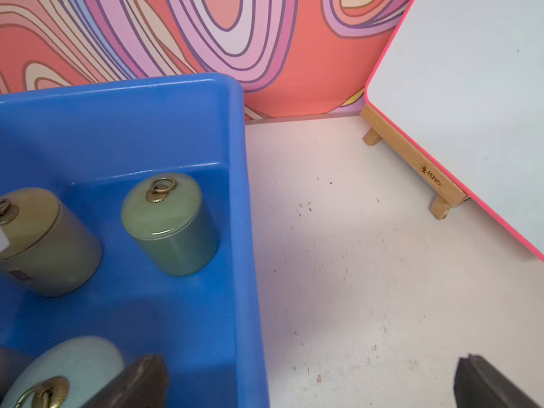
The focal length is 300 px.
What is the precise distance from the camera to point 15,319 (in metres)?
0.374

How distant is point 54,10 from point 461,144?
572 millimetres

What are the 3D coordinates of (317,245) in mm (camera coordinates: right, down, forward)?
(59, 49, 378)

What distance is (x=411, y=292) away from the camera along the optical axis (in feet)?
1.077

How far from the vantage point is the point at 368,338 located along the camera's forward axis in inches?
12.06

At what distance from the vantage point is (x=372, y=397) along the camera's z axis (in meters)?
0.275

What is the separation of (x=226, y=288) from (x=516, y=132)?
36.6 centimetres

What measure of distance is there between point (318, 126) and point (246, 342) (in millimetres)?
390

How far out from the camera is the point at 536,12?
0.910 ft

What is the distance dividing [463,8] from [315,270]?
351 millimetres

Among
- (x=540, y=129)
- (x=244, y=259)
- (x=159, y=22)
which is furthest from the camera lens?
(x=159, y=22)

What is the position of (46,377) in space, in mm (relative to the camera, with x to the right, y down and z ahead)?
(-153, 112, 236)

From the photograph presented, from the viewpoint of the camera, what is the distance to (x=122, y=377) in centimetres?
8.8

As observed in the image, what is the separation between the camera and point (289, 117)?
57.2 centimetres

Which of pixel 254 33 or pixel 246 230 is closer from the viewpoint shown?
pixel 246 230

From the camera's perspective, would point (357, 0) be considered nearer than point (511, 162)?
No

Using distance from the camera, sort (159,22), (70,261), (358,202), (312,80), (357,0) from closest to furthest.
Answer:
1. (70,261)
2. (358,202)
3. (357,0)
4. (159,22)
5. (312,80)

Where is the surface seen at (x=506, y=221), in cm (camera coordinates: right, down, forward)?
(26.8, 1.8, 30.8)

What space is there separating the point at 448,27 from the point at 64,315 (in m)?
0.551

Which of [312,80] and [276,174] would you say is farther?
[312,80]

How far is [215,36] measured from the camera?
48.0 cm

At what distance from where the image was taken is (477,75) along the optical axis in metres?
0.327

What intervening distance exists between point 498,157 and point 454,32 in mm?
159
